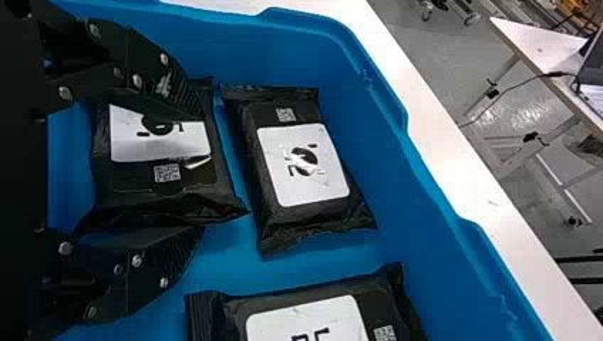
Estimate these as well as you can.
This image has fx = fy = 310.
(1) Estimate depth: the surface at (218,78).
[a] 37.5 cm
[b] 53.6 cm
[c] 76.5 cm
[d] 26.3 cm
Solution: d
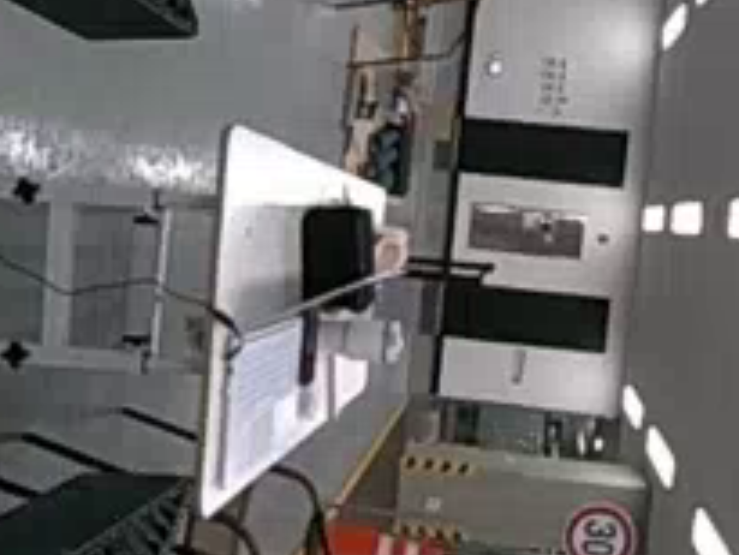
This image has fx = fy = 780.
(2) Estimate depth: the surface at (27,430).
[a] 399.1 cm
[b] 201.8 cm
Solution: b
